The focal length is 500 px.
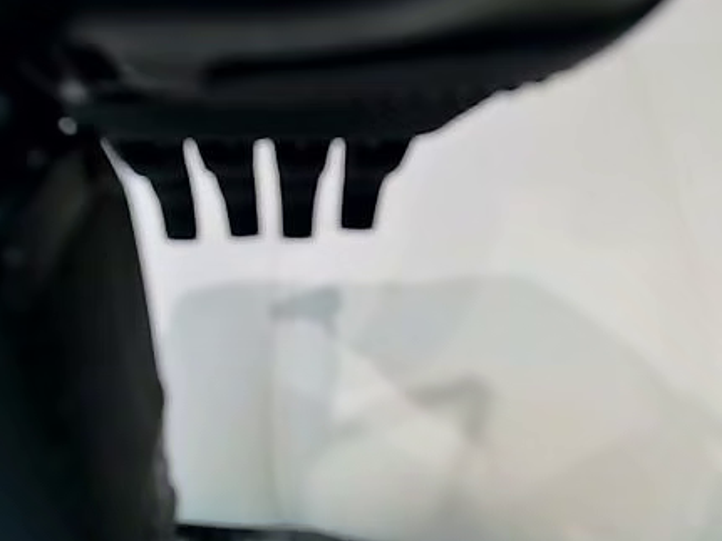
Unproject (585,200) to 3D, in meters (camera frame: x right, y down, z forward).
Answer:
(0.101, -0.033, 0.246)

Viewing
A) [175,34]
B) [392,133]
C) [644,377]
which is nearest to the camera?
[175,34]

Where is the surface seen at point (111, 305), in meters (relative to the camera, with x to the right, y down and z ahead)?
(-0.035, 0.005, 0.066)

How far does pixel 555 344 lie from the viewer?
22.6cm

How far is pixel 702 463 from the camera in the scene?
20.9 centimetres

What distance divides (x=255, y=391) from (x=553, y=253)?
5.98 inches

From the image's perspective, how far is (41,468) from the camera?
6.0 cm

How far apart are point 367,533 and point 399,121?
8.75 inches

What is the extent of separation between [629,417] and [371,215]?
142 millimetres

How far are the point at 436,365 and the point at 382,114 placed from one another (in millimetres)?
173

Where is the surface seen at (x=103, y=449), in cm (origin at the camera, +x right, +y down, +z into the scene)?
(-3.6, 2.5, 6.7)

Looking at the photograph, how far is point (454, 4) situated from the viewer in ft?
0.173

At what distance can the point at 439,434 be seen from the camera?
8.84 inches

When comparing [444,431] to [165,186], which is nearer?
[165,186]

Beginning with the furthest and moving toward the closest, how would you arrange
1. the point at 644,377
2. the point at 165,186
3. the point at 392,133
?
the point at 644,377 > the point at 165,186 > the point at 392,133

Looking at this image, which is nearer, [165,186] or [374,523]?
[165,186]

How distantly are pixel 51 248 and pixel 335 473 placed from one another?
0.203 meters

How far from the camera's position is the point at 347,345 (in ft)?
0.789

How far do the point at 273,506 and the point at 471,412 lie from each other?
106mm

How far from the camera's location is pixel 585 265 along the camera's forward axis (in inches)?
9.27

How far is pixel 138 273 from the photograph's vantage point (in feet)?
0.245

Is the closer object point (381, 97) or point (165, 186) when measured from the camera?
point (381, 97)

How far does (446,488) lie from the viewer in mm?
225
